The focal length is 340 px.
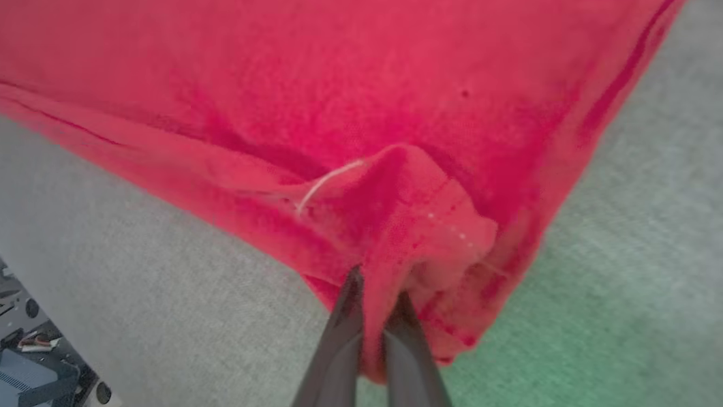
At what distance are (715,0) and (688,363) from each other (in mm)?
99

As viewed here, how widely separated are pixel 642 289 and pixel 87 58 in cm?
20.5

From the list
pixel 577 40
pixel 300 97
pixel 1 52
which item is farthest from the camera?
pixel 1 52

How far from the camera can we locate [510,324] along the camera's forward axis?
0.317ft

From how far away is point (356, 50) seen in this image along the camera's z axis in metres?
0.108

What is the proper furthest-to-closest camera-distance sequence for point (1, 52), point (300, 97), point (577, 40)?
1. point (1, 52)
2. point (300, 97)
3. point (577, 40)

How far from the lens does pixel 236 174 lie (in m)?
0.114

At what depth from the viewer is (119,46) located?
0.419 feet

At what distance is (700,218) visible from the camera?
86mm

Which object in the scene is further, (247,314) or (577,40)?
(247,314)

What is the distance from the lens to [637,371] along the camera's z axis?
0.088 m

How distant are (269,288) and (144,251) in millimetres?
58

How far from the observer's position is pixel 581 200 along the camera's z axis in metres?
0.092

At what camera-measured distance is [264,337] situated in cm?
11.8

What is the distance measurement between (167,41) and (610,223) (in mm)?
156

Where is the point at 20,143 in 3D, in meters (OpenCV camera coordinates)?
(-0.163, -0.029, 0.158)

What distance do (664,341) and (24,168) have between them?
257 mm

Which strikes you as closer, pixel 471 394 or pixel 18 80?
pixel 471 394

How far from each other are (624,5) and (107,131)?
0.170m

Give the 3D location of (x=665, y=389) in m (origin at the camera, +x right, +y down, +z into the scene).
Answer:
(0.083, 0.051, 0.086)

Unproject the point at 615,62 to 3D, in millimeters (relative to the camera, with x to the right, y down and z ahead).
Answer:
(65, -36, 85)

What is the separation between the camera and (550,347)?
0.094 metres

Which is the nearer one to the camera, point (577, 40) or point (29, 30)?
point (577, 40)
